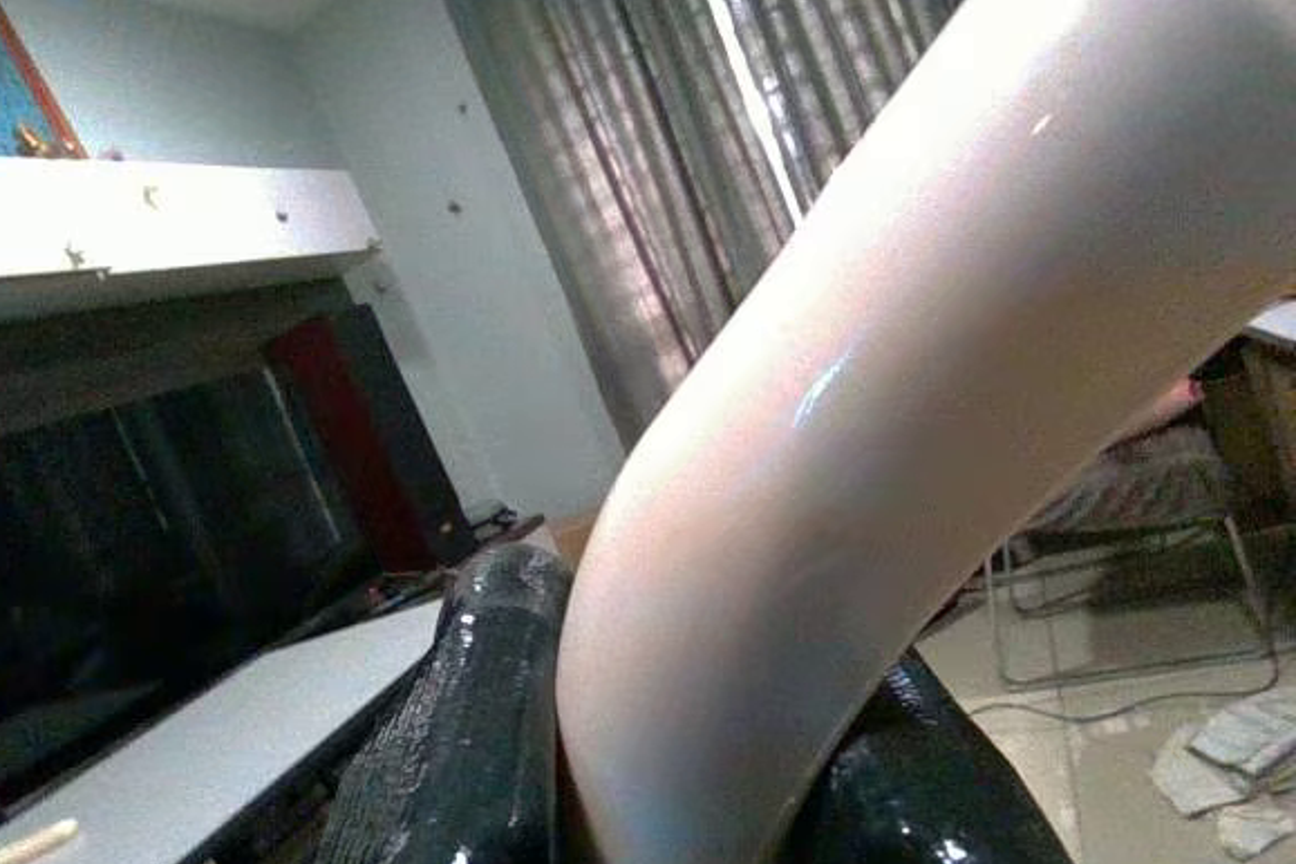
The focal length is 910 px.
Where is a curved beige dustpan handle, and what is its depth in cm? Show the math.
Location: (750, 522)
Opposite edges: (755, 293), (1021, 516)
Size in pixels = √((1021 − 755)² + (516 − 293)²) = 347 px
True size ≈ 2.3 cm
Distance from the camera = focal length × true size ÷ size in pixels = 910 × 2.3 ÷ 347 = 6.0 cm
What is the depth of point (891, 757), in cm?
6.1
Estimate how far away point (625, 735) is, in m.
0.062
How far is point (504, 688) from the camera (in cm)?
6.5
